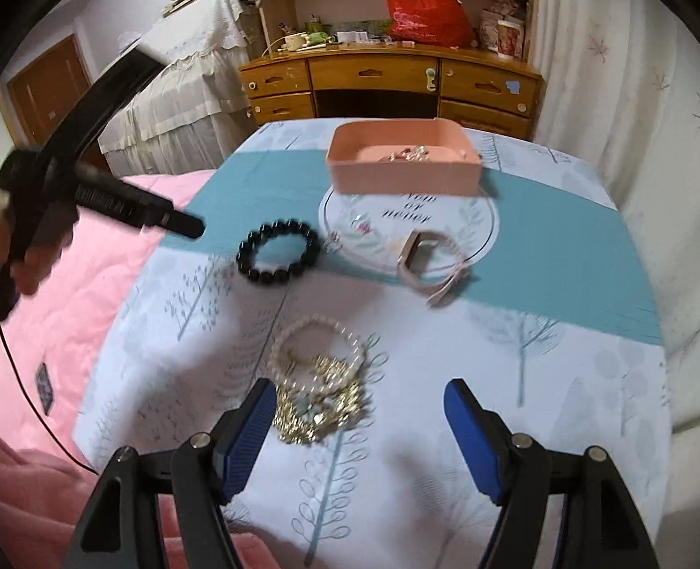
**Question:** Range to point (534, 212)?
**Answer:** 29 cm

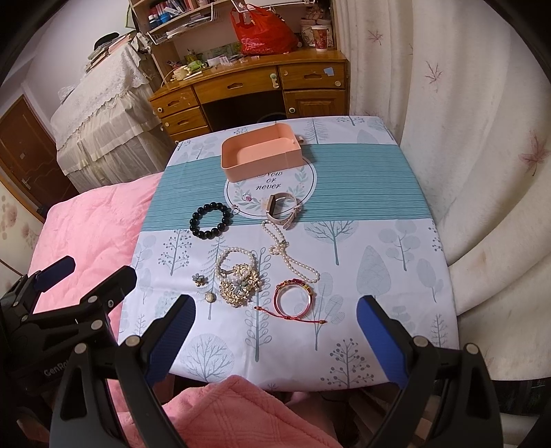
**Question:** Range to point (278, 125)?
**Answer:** 48 cm

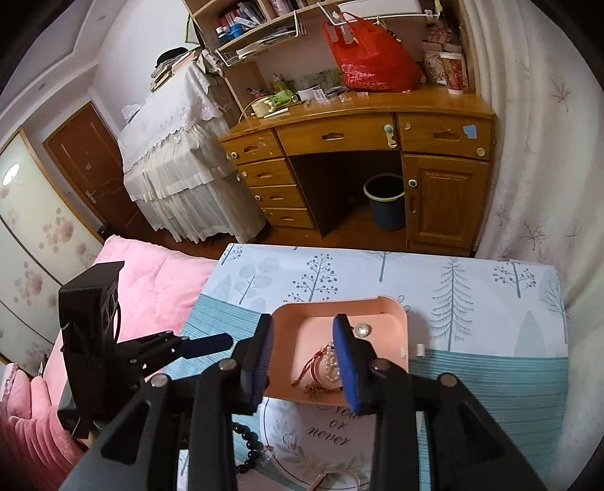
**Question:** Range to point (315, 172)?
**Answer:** 115 cm

